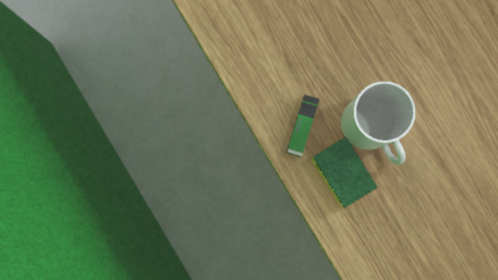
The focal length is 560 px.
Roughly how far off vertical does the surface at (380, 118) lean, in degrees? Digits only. 90
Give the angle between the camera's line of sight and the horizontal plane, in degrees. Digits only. 83
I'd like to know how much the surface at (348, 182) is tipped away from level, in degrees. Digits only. 0
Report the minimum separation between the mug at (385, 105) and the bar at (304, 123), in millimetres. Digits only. 44
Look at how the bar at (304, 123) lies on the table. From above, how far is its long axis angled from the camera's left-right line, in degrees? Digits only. 72
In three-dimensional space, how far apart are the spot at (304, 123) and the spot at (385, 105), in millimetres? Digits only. 137
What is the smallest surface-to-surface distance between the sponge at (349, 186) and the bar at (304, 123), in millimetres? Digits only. 17
